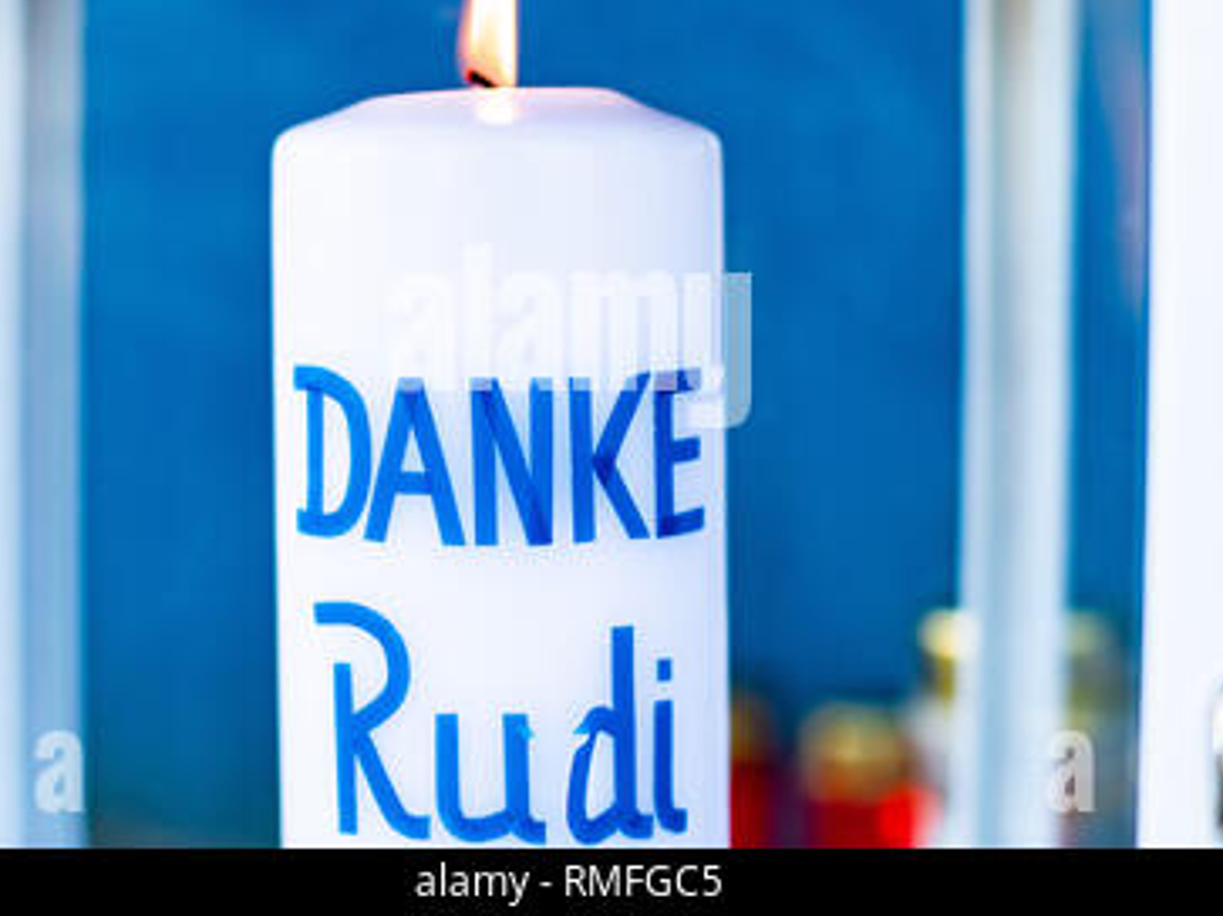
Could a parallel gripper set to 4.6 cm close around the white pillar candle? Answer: nope
